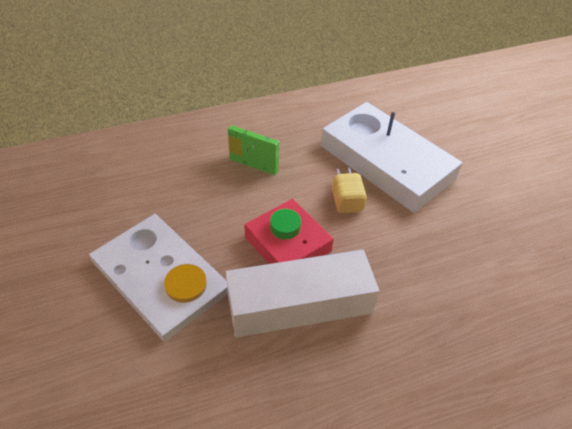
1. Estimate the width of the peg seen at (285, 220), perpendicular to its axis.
~3.0 centimetres
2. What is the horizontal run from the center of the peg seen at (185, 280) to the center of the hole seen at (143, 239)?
~7.1 centimetres
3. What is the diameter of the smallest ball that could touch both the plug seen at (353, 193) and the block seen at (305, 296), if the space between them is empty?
~7.5 centimetres
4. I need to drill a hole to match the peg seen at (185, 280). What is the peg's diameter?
~3.8 centimetres
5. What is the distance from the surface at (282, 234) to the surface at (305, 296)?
~7.8 centimetres
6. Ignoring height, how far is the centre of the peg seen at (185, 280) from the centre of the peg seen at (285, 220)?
~11.1 centimetres
